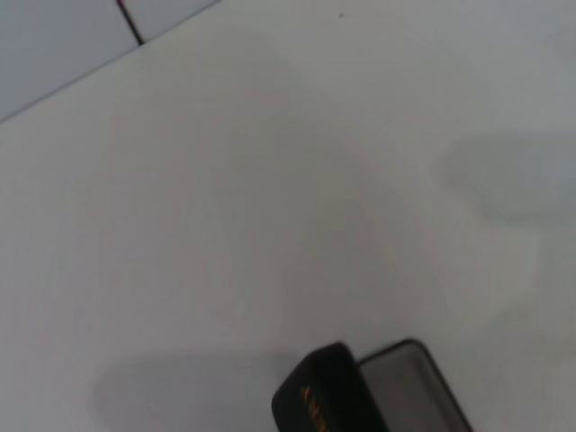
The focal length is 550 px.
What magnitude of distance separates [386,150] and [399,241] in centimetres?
6.7

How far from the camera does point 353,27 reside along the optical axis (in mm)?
421

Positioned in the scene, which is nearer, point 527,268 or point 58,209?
point 527,268

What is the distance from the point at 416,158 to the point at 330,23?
13.6 centimetres

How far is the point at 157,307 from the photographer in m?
0.344

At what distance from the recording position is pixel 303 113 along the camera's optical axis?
39.3 cm

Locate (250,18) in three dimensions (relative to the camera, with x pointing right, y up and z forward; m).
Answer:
(-0.025, 0.160, 0.439)

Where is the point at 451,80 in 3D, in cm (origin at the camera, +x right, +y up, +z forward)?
(11.9, 9.7, 38.7)

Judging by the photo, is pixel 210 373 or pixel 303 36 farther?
pixel 303 36

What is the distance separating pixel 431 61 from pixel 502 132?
0.247 ft

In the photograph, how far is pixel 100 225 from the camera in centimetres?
37.5

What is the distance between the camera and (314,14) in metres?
0.432

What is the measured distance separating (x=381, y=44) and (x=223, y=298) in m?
0.221

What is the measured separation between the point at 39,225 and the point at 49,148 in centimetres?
6.4

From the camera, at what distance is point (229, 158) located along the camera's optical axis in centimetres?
38.5

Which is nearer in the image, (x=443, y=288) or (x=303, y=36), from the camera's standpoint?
(x=443, y=288)

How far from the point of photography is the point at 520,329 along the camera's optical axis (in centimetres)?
30.9

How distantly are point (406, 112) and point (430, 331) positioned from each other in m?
0.153

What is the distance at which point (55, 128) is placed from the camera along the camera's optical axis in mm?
418

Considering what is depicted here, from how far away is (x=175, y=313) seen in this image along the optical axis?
34.0 cm

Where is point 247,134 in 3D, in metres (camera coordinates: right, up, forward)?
(-0.024, 0.060, 0.391)
